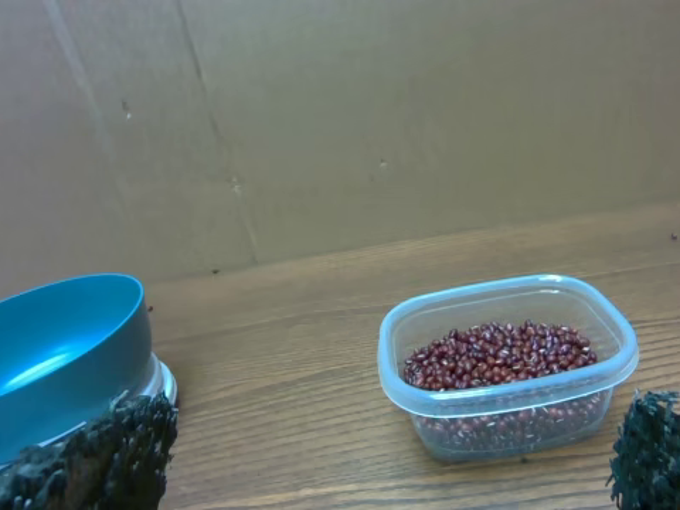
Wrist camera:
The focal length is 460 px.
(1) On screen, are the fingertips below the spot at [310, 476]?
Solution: no
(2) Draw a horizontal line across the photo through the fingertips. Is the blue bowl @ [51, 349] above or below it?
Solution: above
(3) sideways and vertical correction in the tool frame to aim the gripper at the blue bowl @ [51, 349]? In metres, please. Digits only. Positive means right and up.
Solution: [-0.306, -0.170]
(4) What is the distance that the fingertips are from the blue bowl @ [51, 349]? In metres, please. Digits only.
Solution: 0.432
